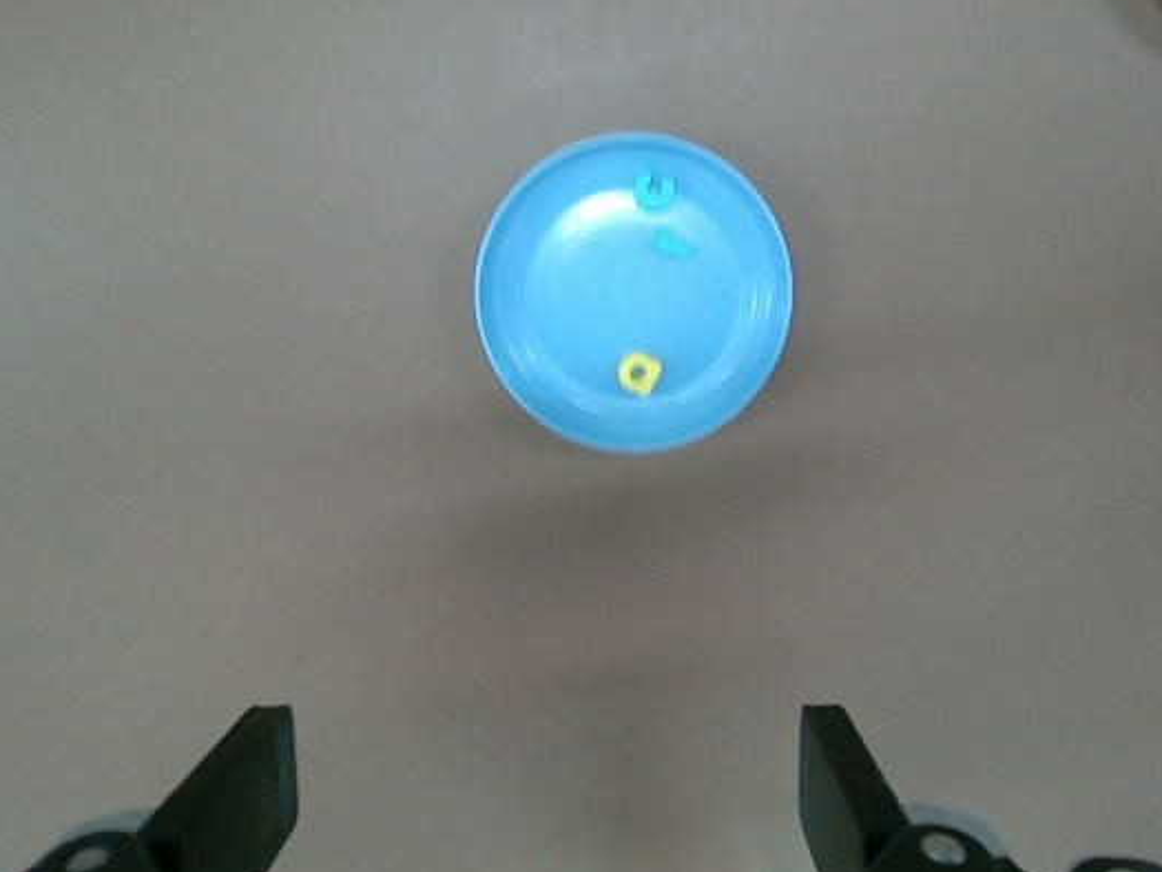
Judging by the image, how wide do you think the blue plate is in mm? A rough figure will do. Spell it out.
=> One hundred ninety-eight millimetres.
